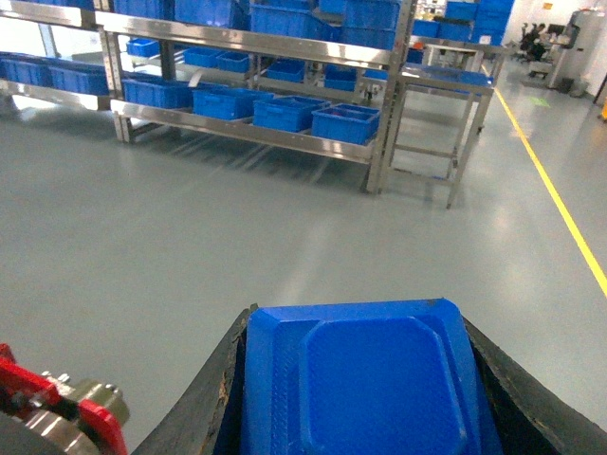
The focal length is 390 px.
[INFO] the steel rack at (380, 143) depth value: 243 cm.
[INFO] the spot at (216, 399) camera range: 7 cm.
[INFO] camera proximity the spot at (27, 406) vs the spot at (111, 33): The spot at (27, 406).
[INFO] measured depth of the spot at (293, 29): 217 cm.
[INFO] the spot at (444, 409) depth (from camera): 7 cm.
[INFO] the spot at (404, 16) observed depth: 204 cm.
